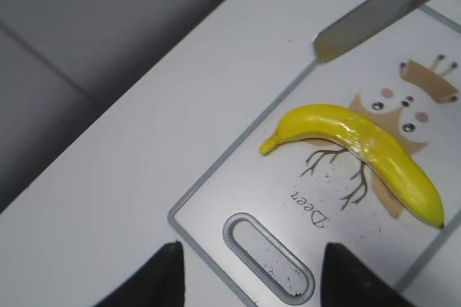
Along the tool axis, the banana sits beyond the tool tip by 0.252 meters.
The TCP must translate sideways to align with the banana, by 0.086 meters right.
